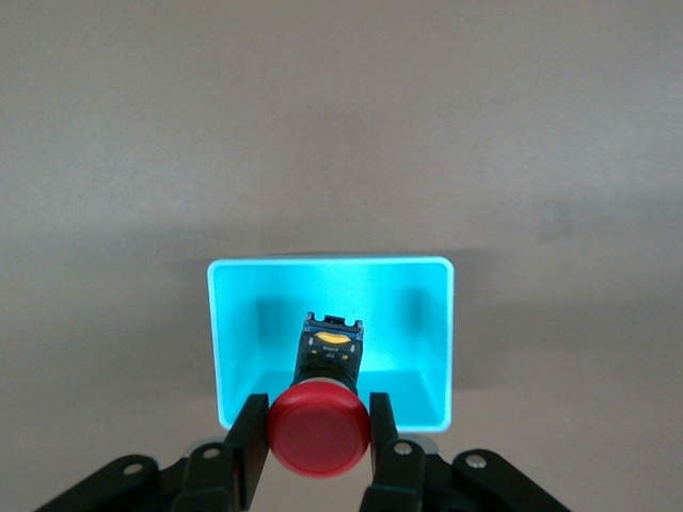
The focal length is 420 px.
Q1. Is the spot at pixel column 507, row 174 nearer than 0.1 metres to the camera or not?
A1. no

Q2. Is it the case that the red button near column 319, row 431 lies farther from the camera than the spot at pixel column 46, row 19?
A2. no

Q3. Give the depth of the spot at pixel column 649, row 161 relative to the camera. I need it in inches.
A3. 11.4 inches

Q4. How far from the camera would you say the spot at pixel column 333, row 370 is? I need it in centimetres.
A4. 16.9 centimetres

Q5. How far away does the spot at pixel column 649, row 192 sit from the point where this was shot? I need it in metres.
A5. 0.292 metres

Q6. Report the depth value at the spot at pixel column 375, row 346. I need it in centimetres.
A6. 31.5 centimetres

